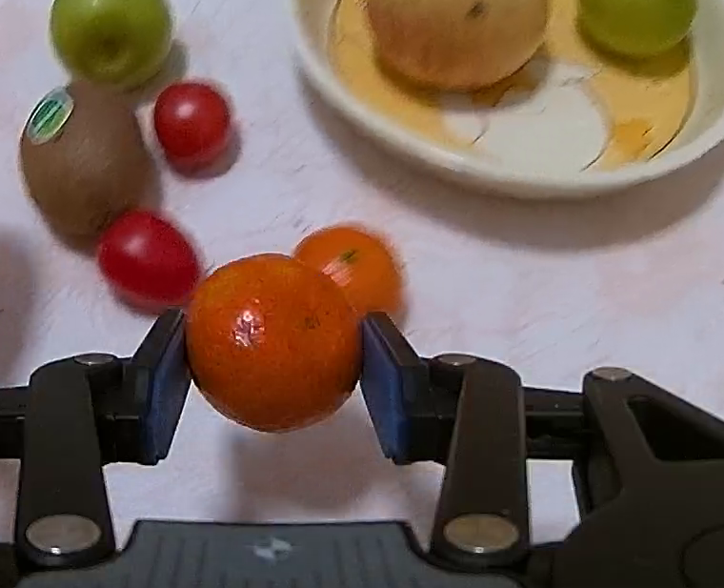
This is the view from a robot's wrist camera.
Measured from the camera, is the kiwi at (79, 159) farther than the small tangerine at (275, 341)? yes
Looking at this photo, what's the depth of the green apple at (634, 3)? 253 mm
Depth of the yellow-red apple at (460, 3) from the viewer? 233 mm
